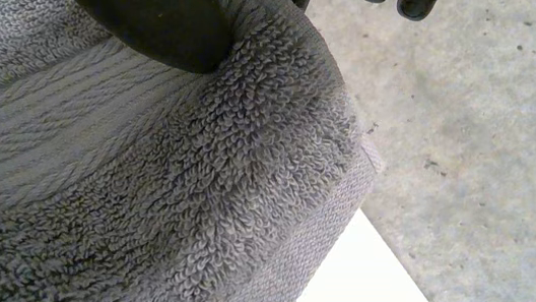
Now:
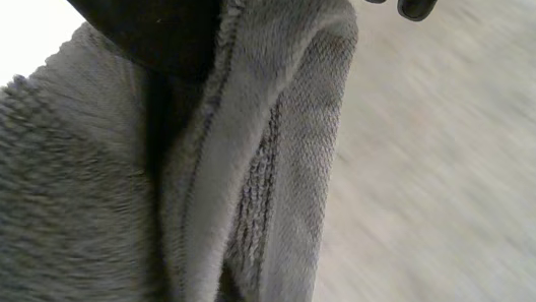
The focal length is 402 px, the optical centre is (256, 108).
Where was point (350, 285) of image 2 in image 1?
[361, 102]
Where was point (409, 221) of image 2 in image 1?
[422, 25]
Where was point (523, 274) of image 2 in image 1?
out of view
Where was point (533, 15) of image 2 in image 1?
out of view
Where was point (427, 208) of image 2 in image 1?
[442, 9]
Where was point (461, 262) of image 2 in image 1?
[479, 60]
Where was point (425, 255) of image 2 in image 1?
[441, 59]
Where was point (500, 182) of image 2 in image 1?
out of view
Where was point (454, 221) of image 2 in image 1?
[472, 17]
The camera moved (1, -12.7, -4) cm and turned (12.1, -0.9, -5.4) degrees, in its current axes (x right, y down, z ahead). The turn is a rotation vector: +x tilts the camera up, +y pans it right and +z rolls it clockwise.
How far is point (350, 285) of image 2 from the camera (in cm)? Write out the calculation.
Match in image 1: (361, 102)
Lens distortion: small
With the camera's turn undone = (361, 102) rotated by (-12.1, 0.9, 5.4) degrees = (366, 199)
Shift in y = 199 - 285 = -86 px
Pixels from centre = 199 - 108 = 91 px
Depth = (focal length * move down - pixels from centre * move ahead) / shift = (402 * (-12.7) - 91 * (-4)) / (-86) = (-5105.4 - (-364)) / (-86) = -4741.4 / (-86) = 55.1 cm
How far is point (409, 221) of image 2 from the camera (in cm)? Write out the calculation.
Match in image 1: (422, 25)
Lens distortion: small
With the camera's turn undone = (422, 25) rotated by (-12.1, 0.9, 5.4) degrees = (430, 127)
Shift in y = 127 - 221 = -94 px
Pixels from centre = 127 - 108 = 19 px
Depth = (focal length * move down - pixels from centre * move ahead) / shift = (402 * (-12.7) - 19 * (-4)) / (-94) = (-5105.4 - (-76)) / (-94) = -5029.4 / (-94) = 53.5 cm
